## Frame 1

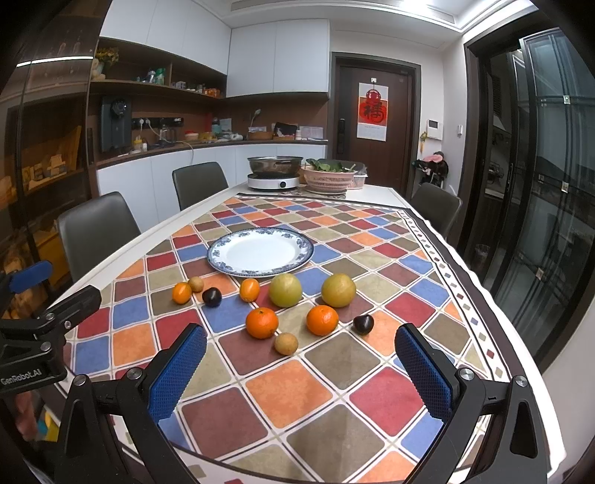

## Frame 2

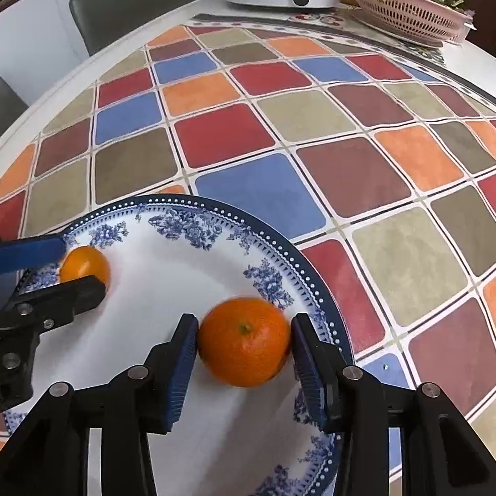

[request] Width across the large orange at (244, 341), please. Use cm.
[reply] Approximately 3.8 cm
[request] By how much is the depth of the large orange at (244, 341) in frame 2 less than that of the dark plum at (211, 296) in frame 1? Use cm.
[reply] 20.5 cm
